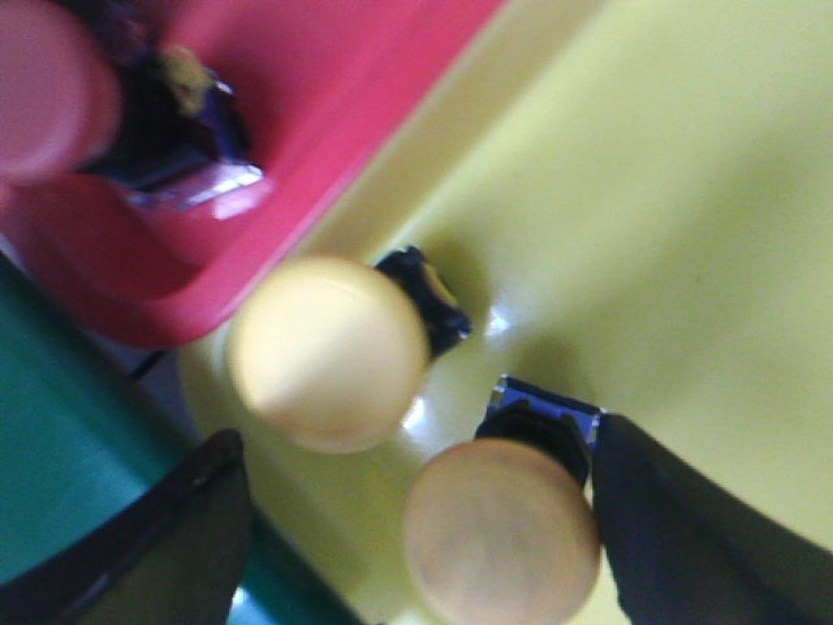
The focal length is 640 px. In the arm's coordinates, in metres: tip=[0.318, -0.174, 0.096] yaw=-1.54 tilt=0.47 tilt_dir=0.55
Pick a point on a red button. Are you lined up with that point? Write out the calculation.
Red button: pixel (46, 93)
Going straight down, the gripper lands at: (424, 472)
Gap right in the picture ≈ -0.074 m
Gap up in the picture ≈ 0.076 m
Picture right, in the arm's axes = (cos(yaw), sin(yaw)) = (cos(-1.54), sin(-1.54)) = (0.031, -1.000)
Picture up, in the arm's axes = (-sin(yaw), cos(yaw)) = (1.000, 0.031)
Move = gap right · picture right + gap up · picture up = -0.074 · (0.031, -1.000) + 0.076 · (1.000, 0.031) = (0.074, 0.076) m
Goal = tip + move = (0.318, -0.174) + (0.074, 0.076) = (0.392, -0.098) m
Length of the move = √(0.074² + 0.076²) = 0.106 m
Lined up (within 0.02 m)? 0.106 ≥ 0.02, so no
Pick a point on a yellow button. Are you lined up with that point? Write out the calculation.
Yellow button: pixel (501, 531)
Going straight down, the gripper lands at: (424, 472)
Gap right in the picture ≈ 0.015 m
Gap up in the picture ≈ -0.008 m
Picture right, in the arm's axes = (cos(yaw), sin(yaw)) = (cos(-1.54), sin(-1.54)) = (0.031, -1.000)
Picture up, in the arm's axes = (-sin(yaw), cos(yaw)) = (1.000, 0.031)
Move = gap right · picture right + gap up · picture up = 0.015 · (0.031, -1.000) + (-0.008) · (1.000, 0.031) = (-0.008, -0.015) m
Goal = tip + move = (0.318, -0.174) + (-0.008, -0.015) = (0.310, -0.189) m
Length of the move = √((-0.008)² + (-0.015)²) = 0.017 m
Lined up (within 0.02 m)? 0.017 < 0.02, so yes
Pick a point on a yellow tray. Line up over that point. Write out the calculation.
Yellow tray: pixel (677, 197)
Going straight down, the gripper lands at: (424, 472)
Gap right in the picture ≈ 0.057 m
Gap up in the picture ≈ 0.060 m
Picture right, in the arm's axes = (cos(yaw), sin(yaw)) = (cos(-1.54), sin(-1.54)) = (0.031, -1.000)
Picture up, in the arm's axes = (-sin(yaw), cos(yaw)) = (1.000, 0.031)
Move = gap right · picture right + gap up · picture up = 0.057 · (0.031, -1.000) + 0.060 · (1.000, 0.031) = (0.062, -0.055) m
Goal = tip + move = (0.318, -0.174) + (0.062, -0.055) = (0.380, -0.229) m
Length of the move = √(0.062² + (-0.055)²) = 0.083 m
Lined up before the move (within 0.02 m)? 0.083 ≥ 0.02, so no
